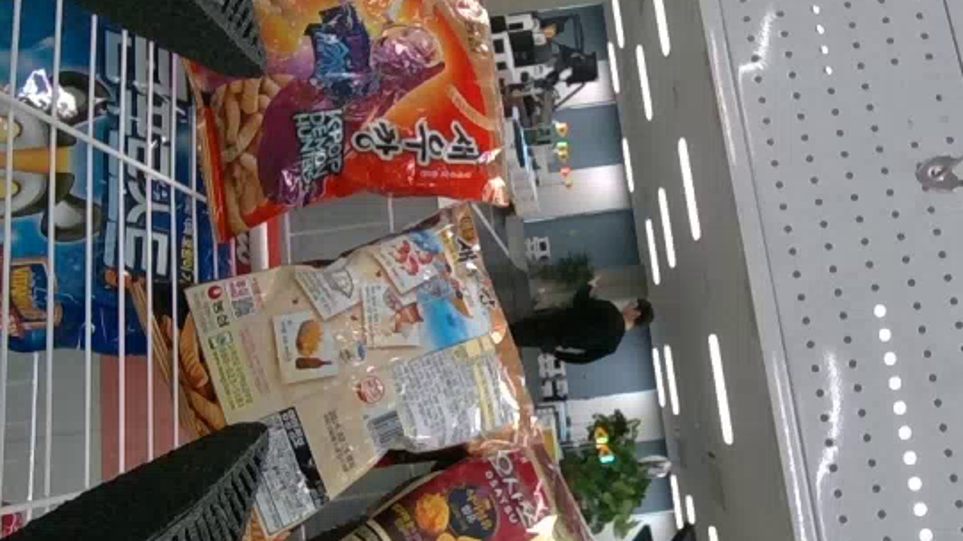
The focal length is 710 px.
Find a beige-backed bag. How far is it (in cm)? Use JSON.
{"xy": [360, 347], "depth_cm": 40.5}
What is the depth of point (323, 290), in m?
0.41
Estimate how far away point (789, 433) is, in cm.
45.5
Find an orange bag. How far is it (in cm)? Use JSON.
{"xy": [367, 102], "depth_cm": 45.6}
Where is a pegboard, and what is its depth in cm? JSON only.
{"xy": [894, 271], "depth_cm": 47.2}
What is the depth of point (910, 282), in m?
0.47
